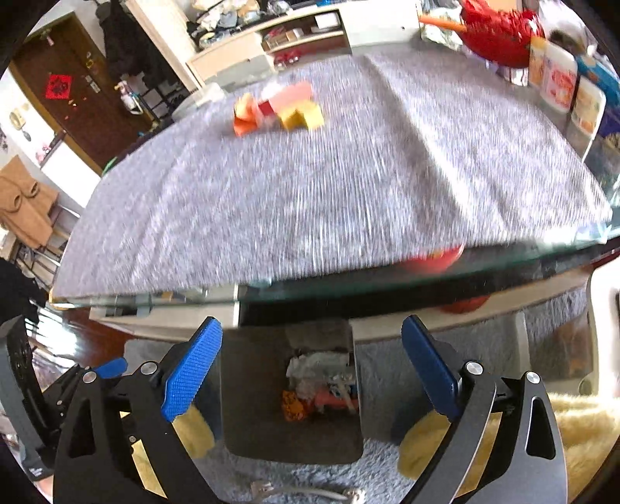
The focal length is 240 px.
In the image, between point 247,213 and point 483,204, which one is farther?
point 247,213

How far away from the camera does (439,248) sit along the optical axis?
0.13 metres

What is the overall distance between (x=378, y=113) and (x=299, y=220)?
0.495ft

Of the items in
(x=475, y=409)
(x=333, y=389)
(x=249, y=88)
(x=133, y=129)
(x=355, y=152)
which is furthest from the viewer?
(x=133, y=129)

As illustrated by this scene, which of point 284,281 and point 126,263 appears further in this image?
point 126,263

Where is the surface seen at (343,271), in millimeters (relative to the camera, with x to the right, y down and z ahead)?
(21, 10, 147)

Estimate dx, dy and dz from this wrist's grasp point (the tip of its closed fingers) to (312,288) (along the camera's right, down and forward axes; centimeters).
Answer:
(0.1, -1.6, 2.2)

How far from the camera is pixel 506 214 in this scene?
12.4 centimetres

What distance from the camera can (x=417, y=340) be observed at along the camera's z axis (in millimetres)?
89

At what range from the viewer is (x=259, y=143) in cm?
24.6

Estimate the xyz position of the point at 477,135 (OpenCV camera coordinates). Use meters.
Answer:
(0.160, -0.114, 0.163)

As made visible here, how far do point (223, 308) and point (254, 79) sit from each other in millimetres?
1520

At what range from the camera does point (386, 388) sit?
420mm

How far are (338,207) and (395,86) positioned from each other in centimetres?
20.3

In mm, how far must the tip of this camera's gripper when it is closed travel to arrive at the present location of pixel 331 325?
169

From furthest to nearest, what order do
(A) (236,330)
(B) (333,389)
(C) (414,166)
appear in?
1. (B) (333,389)
2. (A) (236,330)
3. (C) (414,166)

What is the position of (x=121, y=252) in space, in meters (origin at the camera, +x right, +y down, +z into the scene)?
(-0.253, -0.004, 0.248)

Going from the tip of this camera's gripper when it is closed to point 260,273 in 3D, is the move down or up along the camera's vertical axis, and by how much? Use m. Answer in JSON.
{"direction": "up", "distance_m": 0.024}

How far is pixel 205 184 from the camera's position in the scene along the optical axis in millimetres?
241

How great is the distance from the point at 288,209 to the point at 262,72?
5.047 ft

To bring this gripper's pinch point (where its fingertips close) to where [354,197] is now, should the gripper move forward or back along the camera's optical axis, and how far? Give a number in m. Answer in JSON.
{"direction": "forward", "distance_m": 0.040}

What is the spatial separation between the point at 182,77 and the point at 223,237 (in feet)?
5.43

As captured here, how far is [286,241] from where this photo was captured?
16.8 cm

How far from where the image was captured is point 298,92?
24.3 centimetres

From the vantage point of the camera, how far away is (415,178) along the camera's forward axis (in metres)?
0.16

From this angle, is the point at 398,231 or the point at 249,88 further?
the point at 249,88

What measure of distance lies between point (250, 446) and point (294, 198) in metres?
0.32
